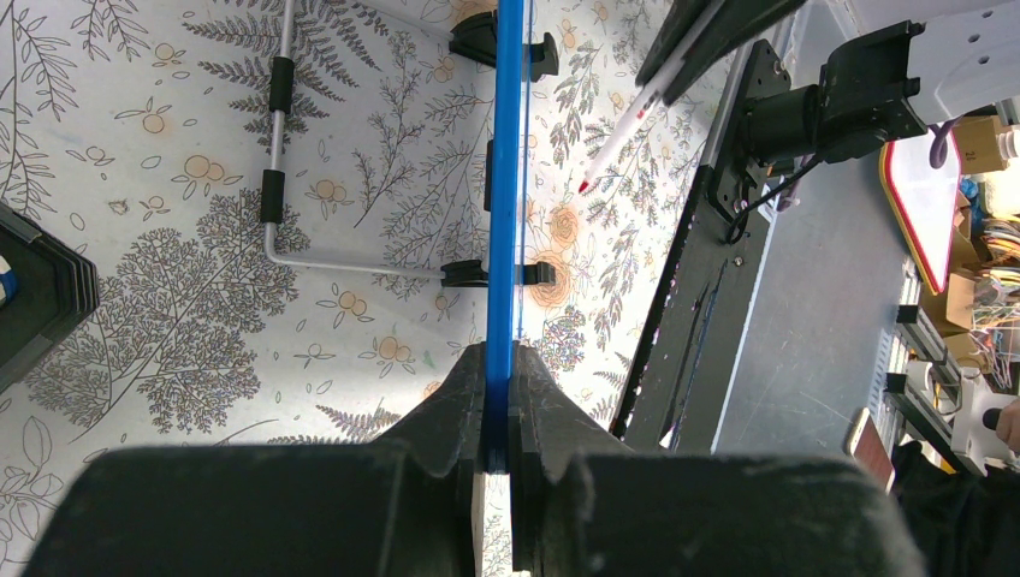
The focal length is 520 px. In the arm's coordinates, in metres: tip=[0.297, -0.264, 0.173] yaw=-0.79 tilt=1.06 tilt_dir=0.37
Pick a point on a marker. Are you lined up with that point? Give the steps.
Marker: at (650, 96)
Going straight down, the gripper lands at: (335, 342)
Error right in the picture ≈ 0.102 m
Error up in the picture ≈ 0.116 m
Picture right, in the arm's axes = (cos(yaw), sin(yaw)) = (cos(-0.79), sin(-0.79)) = (0.704, -0.710)
Picture up, in the arm's axes = (-sin(yaw), cos(yaw)) = (0.710, 0.704)
Move = error right × picture right + error up × picture up = 0.102 × (0.704, -0.710) + 0.116 × (0.710, 0.704) = (0.154, 0.009) m
New position = tip + move = (0.297, -0.264) + (0.154, 0.009) = (0.451, -0.255) m
Distance to move = √(0.154² + 0.009²) = 0.154 m
Lined up (within 0.02 m)? 0.154 ≥ 0.02, so no
